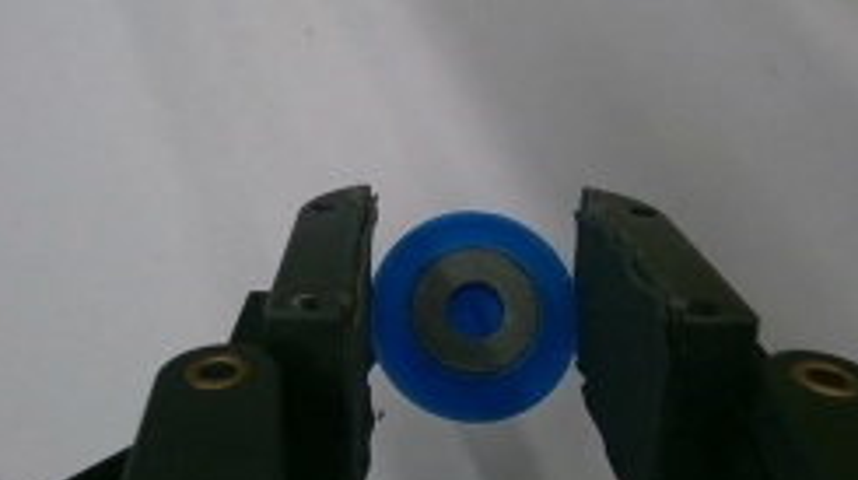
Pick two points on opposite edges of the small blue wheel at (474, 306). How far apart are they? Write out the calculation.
Physical span ≈ 2.4 cm
Opposite edges: (474, 211), (474, 422)
Apparent span = 422 − 211 = 211 px
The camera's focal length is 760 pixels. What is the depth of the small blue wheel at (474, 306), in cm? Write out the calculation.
Depth = focal length × physical span / apparent span = 760 × 2.4 / 211 = 8.6 cm
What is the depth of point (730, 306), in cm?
7.1
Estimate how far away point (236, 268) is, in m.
0.155
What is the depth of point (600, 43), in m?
0.171
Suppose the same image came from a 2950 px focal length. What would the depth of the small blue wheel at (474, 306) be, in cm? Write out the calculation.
Depth = focal length × physical span / apparent span = 2950 × 2.4 / 211 = 33.6 cm
